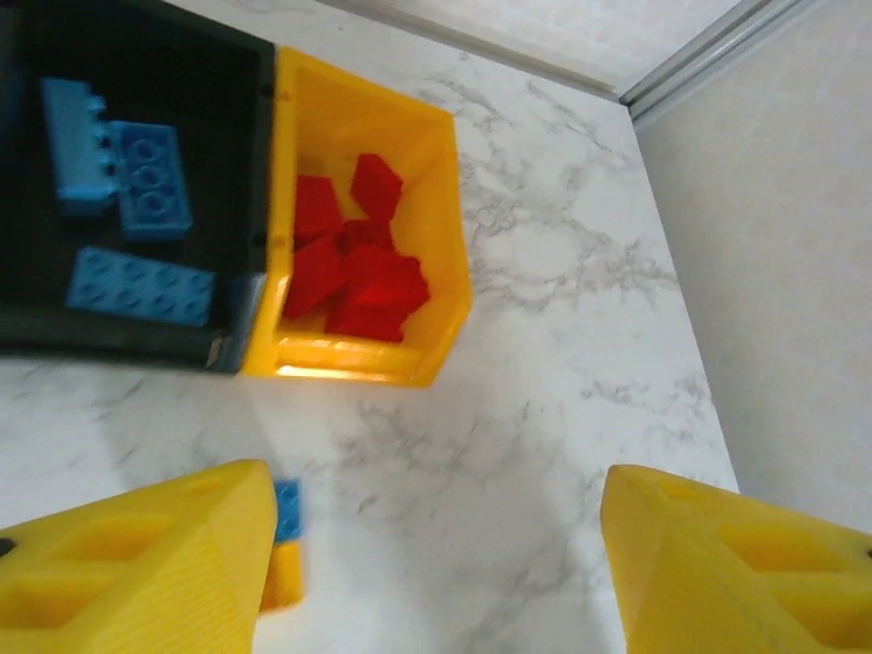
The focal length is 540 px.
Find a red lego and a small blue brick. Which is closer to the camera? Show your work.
Red lego: at (376, 187), depth: about 36.4 cm
Small blue brick: at (289, 530), depth: about 27.9 cm
Compare the depths: 27.9 < 36.4
Closer: small blue brick
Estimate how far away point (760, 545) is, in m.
0.070
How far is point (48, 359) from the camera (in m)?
0.242
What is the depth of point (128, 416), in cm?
27.7
